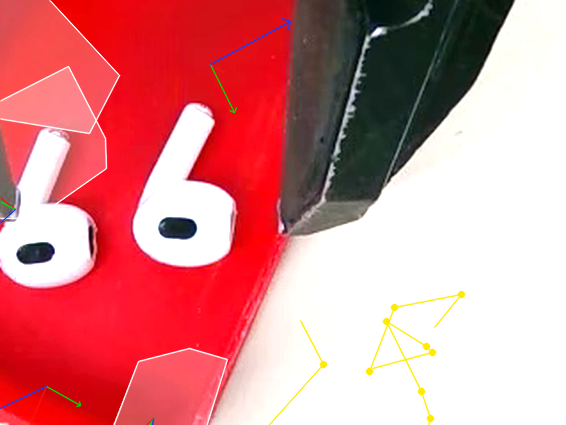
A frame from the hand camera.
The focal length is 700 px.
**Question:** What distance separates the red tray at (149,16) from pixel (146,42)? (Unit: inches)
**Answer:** 0.2 in

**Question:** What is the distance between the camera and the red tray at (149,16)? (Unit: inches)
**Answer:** 5.5 in

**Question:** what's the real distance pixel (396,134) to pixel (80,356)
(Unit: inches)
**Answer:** 3.0 in

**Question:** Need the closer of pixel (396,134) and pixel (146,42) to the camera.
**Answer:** Pixel (396,134)

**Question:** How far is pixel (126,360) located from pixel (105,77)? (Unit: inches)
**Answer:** 2.2 in

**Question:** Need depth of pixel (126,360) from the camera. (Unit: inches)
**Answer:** 4.8 in

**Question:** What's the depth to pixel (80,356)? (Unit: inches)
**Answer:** 4.8 in

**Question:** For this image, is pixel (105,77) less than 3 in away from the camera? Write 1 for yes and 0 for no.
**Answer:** 0

